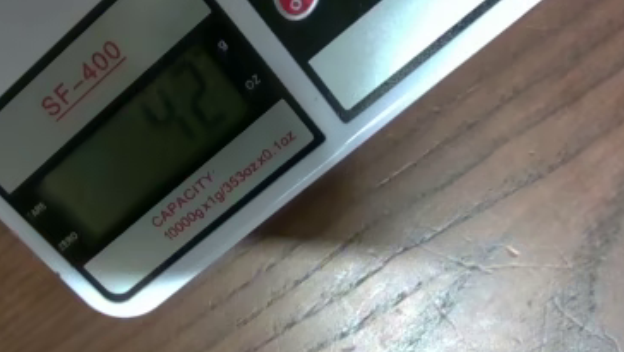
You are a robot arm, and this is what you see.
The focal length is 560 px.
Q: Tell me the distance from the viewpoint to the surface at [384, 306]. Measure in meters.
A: about 0.157m
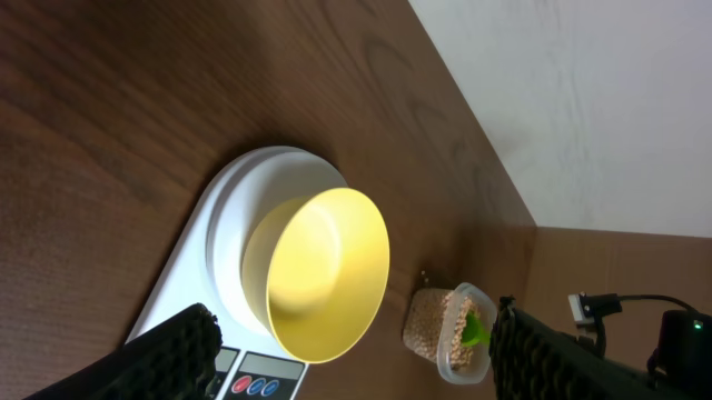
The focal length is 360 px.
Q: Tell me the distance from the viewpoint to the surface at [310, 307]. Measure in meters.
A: about 0.288m
